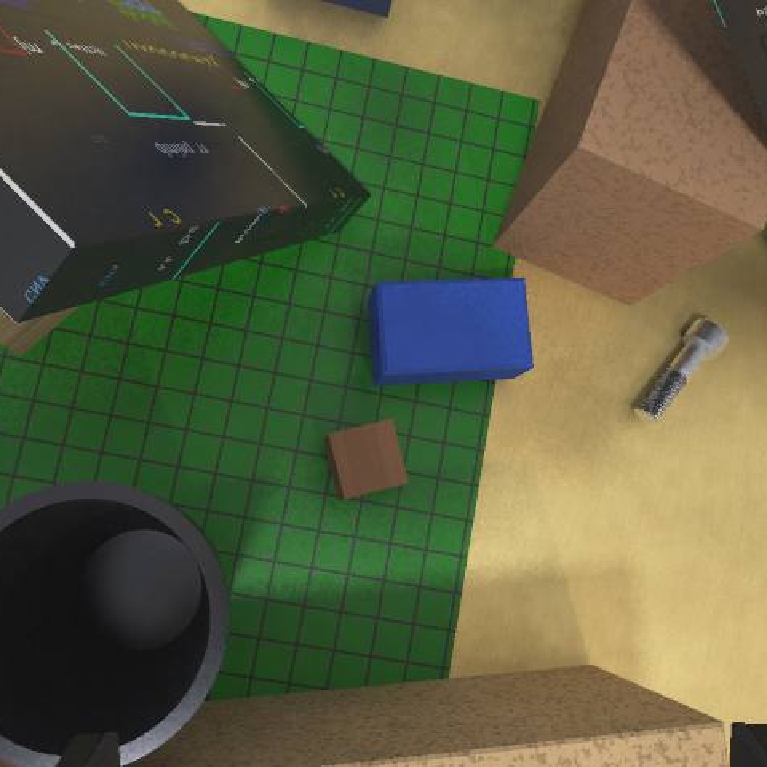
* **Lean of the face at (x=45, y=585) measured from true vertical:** 7°
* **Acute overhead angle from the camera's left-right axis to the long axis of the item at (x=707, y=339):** 49°
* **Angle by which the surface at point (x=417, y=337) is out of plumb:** 90°
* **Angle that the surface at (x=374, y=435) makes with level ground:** 0°
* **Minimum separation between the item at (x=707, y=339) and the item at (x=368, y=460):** 3 inches
